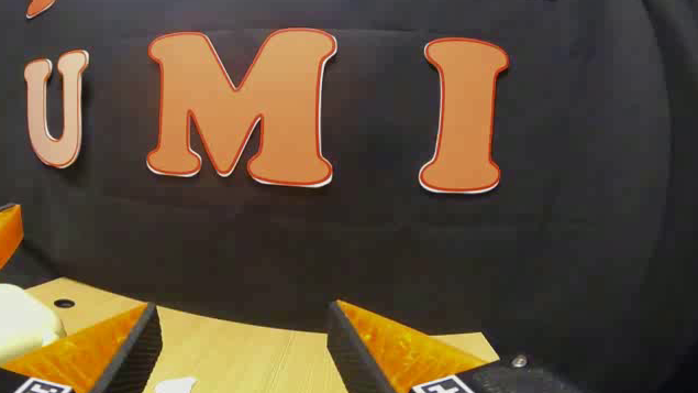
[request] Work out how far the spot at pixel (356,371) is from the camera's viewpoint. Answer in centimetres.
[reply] 11.7 centimetres
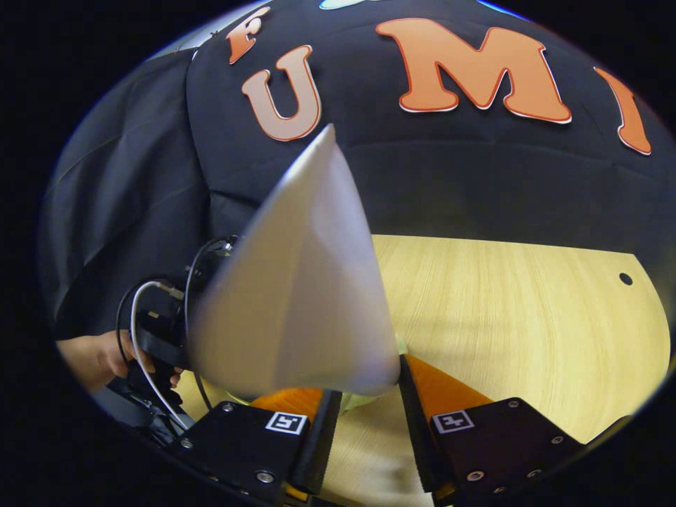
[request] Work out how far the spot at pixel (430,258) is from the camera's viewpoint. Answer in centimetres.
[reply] 53.3 centimetres
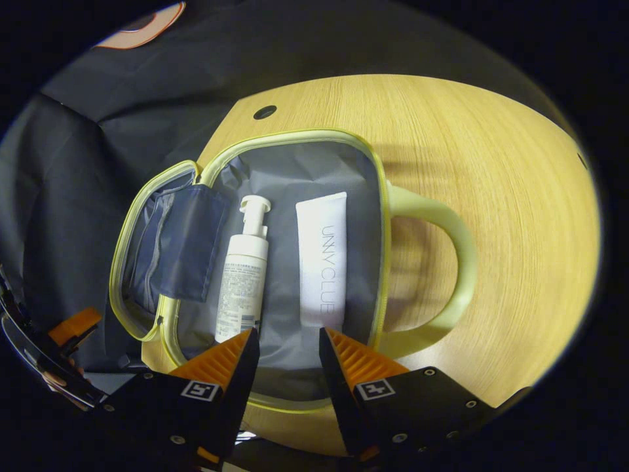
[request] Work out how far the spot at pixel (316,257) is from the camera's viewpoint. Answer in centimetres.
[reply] 20.8 centimetres
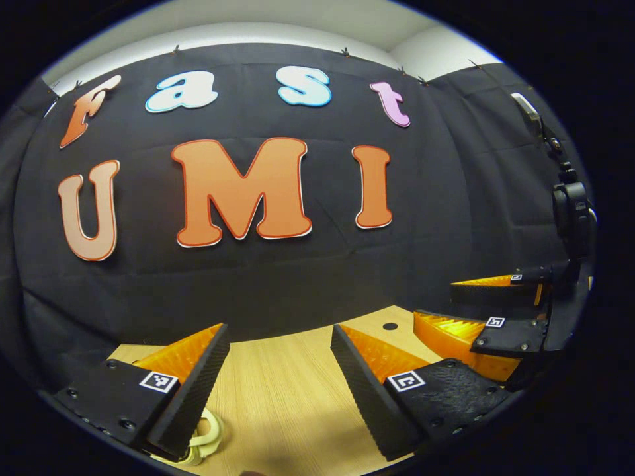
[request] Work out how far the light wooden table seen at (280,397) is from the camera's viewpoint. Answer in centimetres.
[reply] 39.1 centimetres
